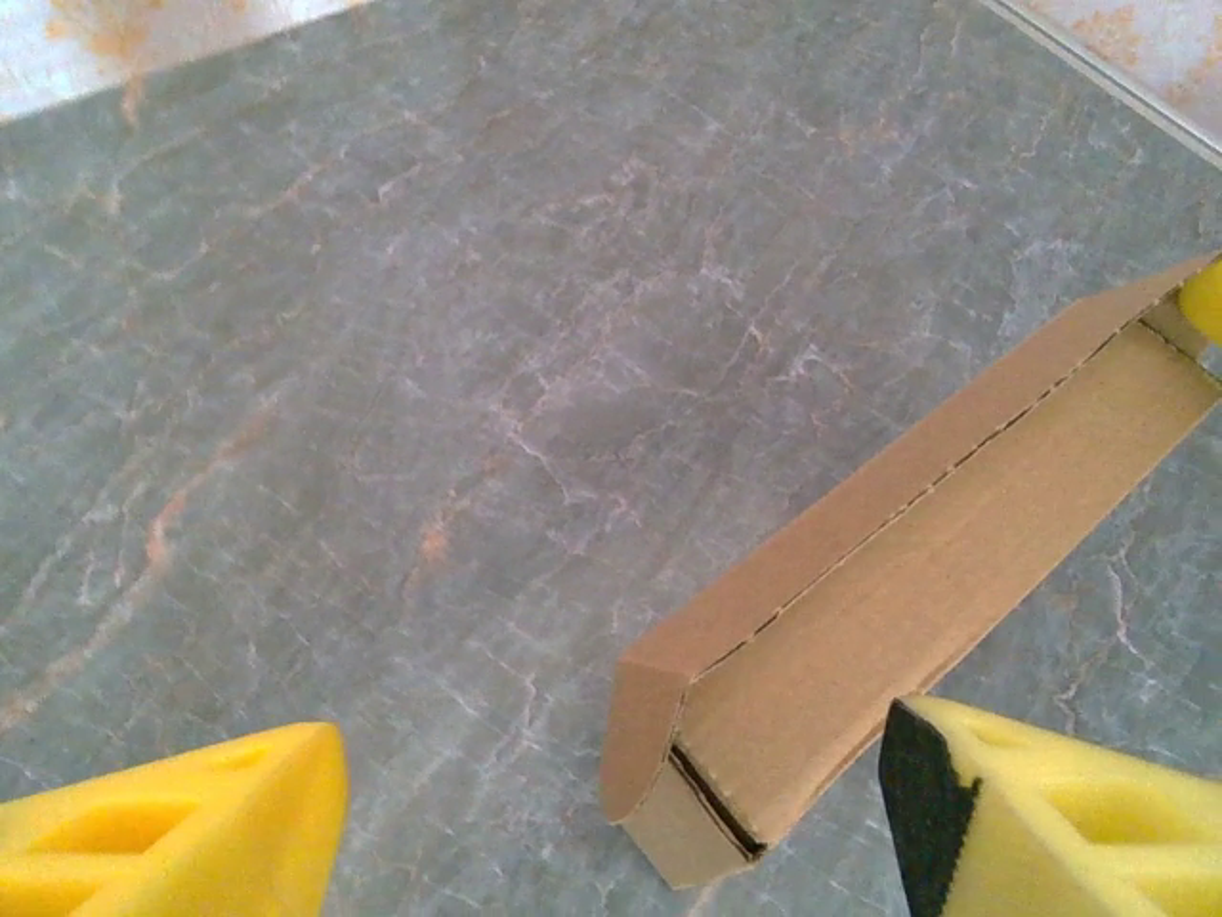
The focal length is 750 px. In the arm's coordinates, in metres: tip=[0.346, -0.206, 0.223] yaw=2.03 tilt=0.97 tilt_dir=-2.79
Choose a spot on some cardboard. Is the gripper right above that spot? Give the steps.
Cardboard: pixel (749, 698)
Where the gripper would land: (538, 829)
Error right in the picture ≈ 0.040 m
Error up in the picture ≈ 0.019 m
Picture right, in the arm's axes = (cos(yaw), sin(yaw)) = (cos(2.03), sin(2.03)) = (-0.443, 0.896)
Picture up, in the arm's axes = (-sin(yaw), cos(yaw)) = (-0.896, -0.443)
Move = error right × picture right + error up × picture up = 0.040 × (-0.443, 0.896) + 0.019 × (-0.896, -0.443) = (-0.035, 0.027) m
Target = tip + move = (0.346, -0.206) + (-0.035, 0.027) = (0.311, -0.179) m
Distance to move = √((-0.035)² + 0.027²) = 0.044 m
Lined up (within 0.02 m)? 0.044 ≥ 0.02, so no
